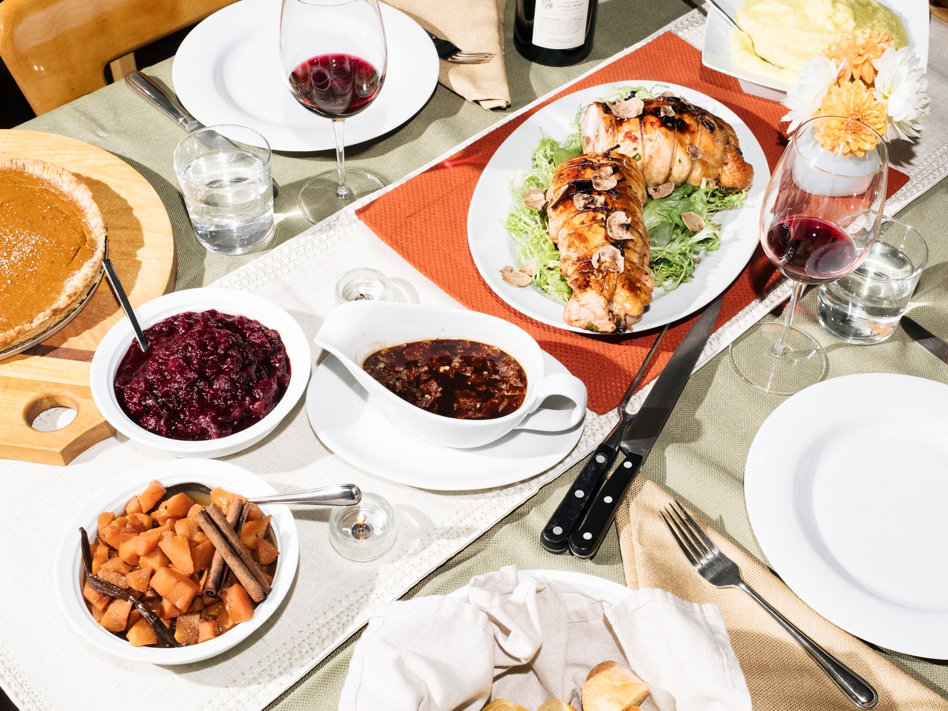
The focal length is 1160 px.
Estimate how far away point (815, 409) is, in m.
0.914
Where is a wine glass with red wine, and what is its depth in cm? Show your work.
Location: (813, 240)
Edge pixels: (768, 391), (848, 118)
Apparent span = √((848 − 768)² + (391 − 118)²) = 284 px
True span ≈ 22.2 cm
Distance from the camera = focal length × true span ÷ apparent span = 1160 × 22.2 ÷ 284 = 90.7 cm
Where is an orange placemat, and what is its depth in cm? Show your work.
Location: (455, 180)
Edge pixels: (421, 271), (899, 173)
Apparent span = √((899 − 421)² + (271 − 173)²) = 488 px
True span ≈ 44.8 cm
Distance from the camera = focal length × true span ÷ apparent span = 1160 × 44.8 ÷ 488 = 106.5 cm
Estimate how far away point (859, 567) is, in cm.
84.1
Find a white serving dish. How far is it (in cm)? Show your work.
Location: (448, 323)
Edge pixels: (323, 325), (585, 412)
Apparent span = √((585 − 323)² + (412 − 325)²) = 276 px
True span ≈ 20.8 cm
Distance from the camera = focal length × true span ÷ apparent span = 1160 × 20.8 ÷ 276 = 87.4 cm
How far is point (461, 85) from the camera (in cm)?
118.2
